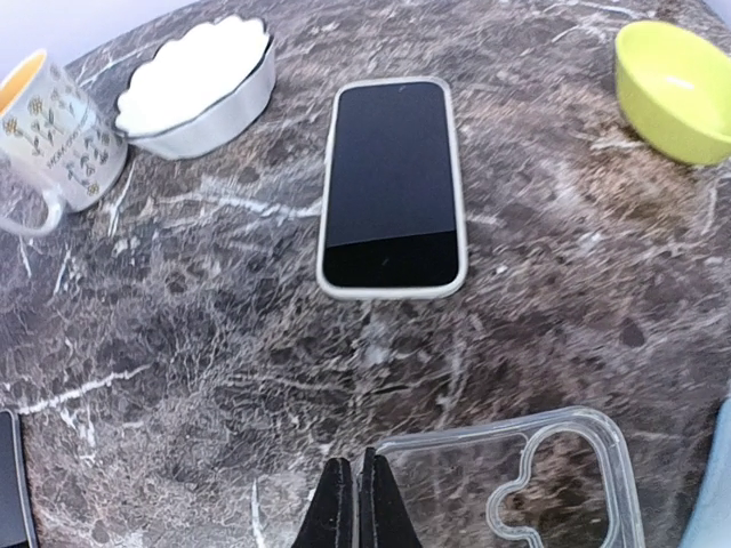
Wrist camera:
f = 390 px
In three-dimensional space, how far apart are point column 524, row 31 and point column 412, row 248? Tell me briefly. Around 22.9 centimeters, point to point.
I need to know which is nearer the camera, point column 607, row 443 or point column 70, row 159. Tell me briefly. Point column 607, row 443.
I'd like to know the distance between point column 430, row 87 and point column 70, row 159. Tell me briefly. Close to 26.4 centimeters.
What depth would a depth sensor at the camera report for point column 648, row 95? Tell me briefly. Roughly 15.8 centimeters.
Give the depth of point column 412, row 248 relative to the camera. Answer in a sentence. I'd say 19.4 centimeters.
